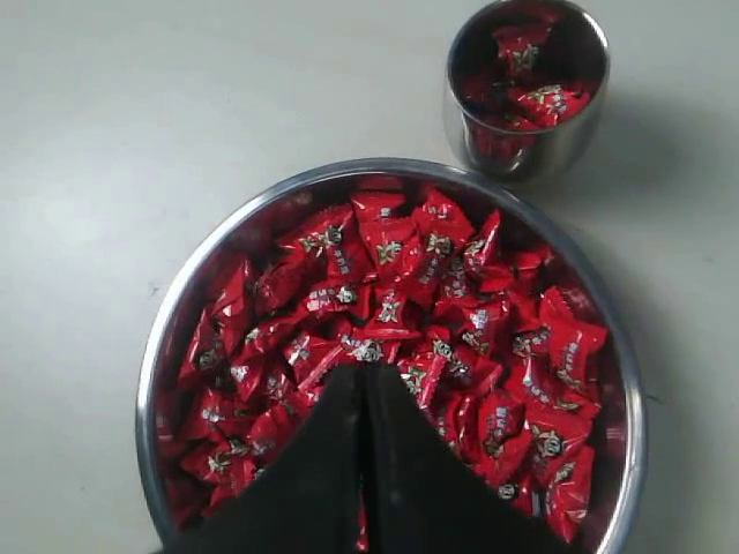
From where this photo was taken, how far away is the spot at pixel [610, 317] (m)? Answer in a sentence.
The spot at pixel [610, 317] sits 0.246 meters from the camera.

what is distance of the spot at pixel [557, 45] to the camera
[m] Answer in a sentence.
The picture puts the spot at pixel [557, 45] at a depth of 0.258 meters.

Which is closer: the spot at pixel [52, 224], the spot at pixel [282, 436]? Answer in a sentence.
The spot at pixel [52, 224] and the spot at pixel [282, 436] differ in depth, and the closer of them is the spot at pixel [282, 436].

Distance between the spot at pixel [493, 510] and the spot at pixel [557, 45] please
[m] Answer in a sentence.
A string stretched from the spot at pixel [493, 510] to the spot at pixel [557, 45] would measure 0.238 meters.

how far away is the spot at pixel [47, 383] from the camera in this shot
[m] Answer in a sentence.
The estimated depth of the spot at pixel [47, 383] from the camera is 0.336 meters.

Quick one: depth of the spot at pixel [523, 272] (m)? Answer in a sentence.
The spot at pixel [523, 272] sits 0.276 meters from the camera.

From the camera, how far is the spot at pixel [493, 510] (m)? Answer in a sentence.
The range from the camera to the spot at pixel [493, 510] is 0.067 meters.

